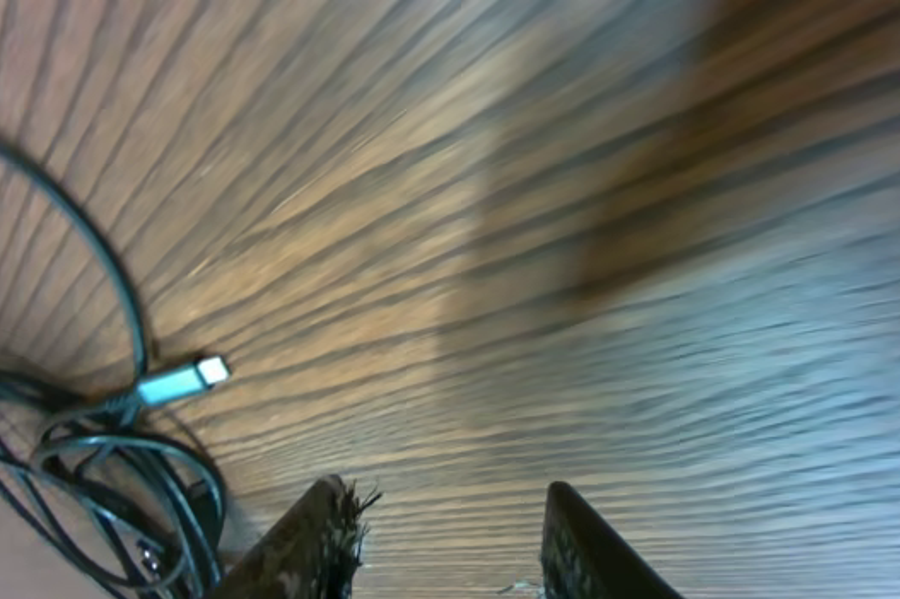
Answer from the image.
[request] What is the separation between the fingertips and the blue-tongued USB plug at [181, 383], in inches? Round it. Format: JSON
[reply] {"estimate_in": 5}
